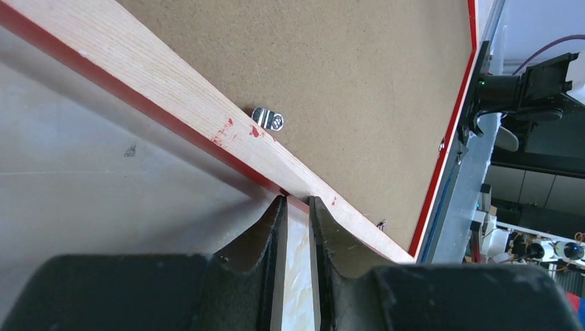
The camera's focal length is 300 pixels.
How much distance lies between the point at (566, 16) and the point at (83, 183), point to point?
Options: 46.7 centimetres | 23.5 centimetres | 92.8 centimetres
Answer:
92.8 centimetres
does the point at (83, 183) exceed 5 centimetres in distance from the camera
Options: Yes | No
Answer:
Yes
The point at (339, 34) — depth?
Options: 17.0 centimetres | 8.4 centimetres
Answer:
17.0 centimetres
